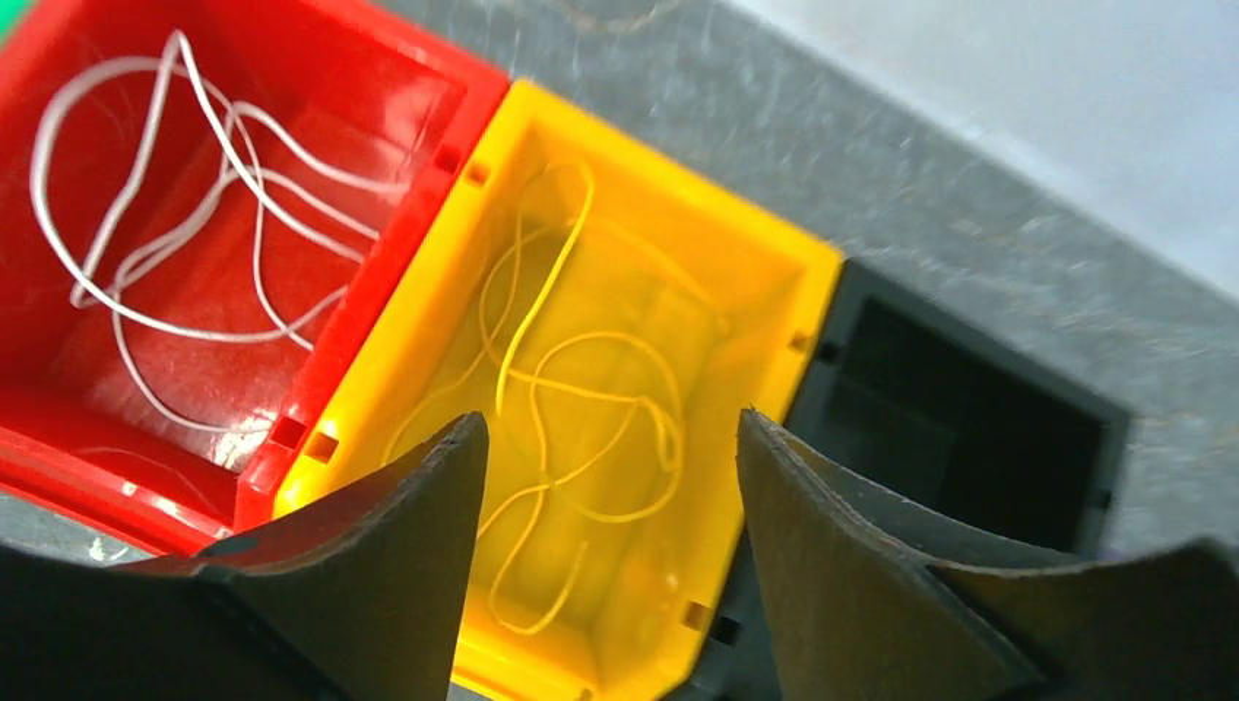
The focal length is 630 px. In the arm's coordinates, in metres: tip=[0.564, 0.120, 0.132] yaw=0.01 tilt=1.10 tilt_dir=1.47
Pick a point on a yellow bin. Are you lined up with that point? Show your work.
Yellow bin: pixel (608, 285)
Where the gripper would land if it went straight down: (556, 447)
Error right in the picture ≈ 0.021 m
Error up in the picture ≈ 0.068 m
Picture right, in the arm's axes = (cos(yaw), sin(yaw)) = (cos(0.01), sin(0.01)) = (1.000, 0.010)
Picture up, in the arm's axes = (-sin(yaw), cos(yaw)) = (-0.010, 1.000)
Move = error right * picture right + error up * picture up = 0.021 * (1.000, 0.010) + 0.068 * (-0.010, 1.000) = (0.020, 0.068) m
Goal = tip + move = (0.564, 0.120) + (0.020, 0.068) = (0.584, 0.188) m
Length of the move = sqrt(0.020^2 + 0.068^2) = 0.071 m
Lined up (within 0.02 m)? 0.071 >= 0.02, so no
